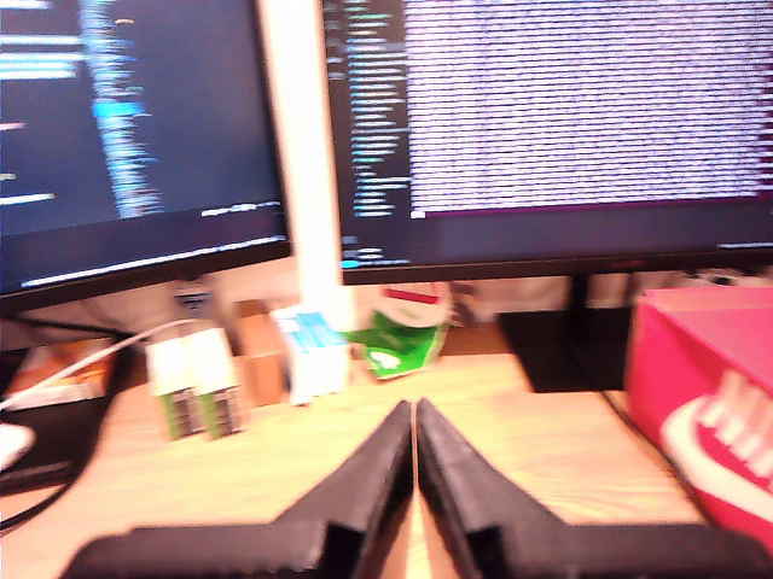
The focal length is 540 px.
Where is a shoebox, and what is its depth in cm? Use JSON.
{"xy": [698, 373], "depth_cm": 40.1}
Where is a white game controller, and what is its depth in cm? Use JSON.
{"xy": [17, 439], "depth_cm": 42.7}
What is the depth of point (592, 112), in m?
0.48
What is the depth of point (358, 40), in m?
0.46
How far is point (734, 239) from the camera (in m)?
0.53
